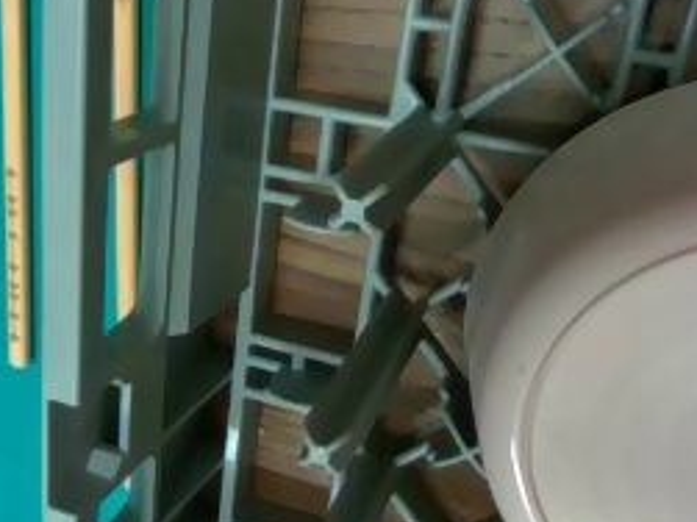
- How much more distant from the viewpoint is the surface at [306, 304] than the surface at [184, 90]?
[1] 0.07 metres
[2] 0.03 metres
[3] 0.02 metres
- 1
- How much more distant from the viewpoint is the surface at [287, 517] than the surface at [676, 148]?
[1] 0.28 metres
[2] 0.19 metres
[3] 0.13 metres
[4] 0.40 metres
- 3
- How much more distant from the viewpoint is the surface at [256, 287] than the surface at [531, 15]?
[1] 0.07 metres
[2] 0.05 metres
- 2
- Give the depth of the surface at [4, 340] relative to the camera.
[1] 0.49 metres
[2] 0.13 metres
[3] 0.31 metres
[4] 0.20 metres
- 3
